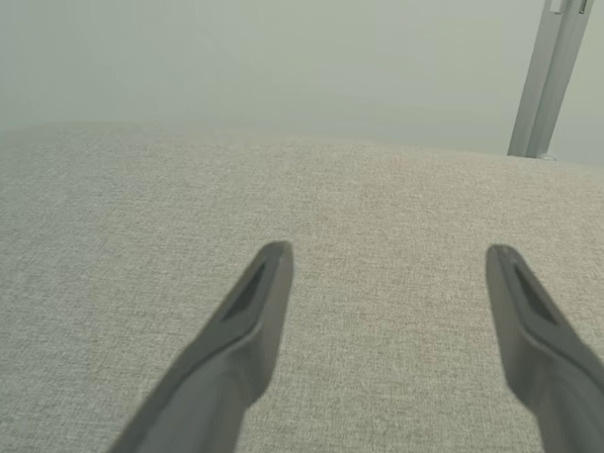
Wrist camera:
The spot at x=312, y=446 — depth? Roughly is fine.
approximately 201 mm
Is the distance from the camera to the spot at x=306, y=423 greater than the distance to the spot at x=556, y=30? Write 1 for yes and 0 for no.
0
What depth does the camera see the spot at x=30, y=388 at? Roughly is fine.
approximately 230 mm
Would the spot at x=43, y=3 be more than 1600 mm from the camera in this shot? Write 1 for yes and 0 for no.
0
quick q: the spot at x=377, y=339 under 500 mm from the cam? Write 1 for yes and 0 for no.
1
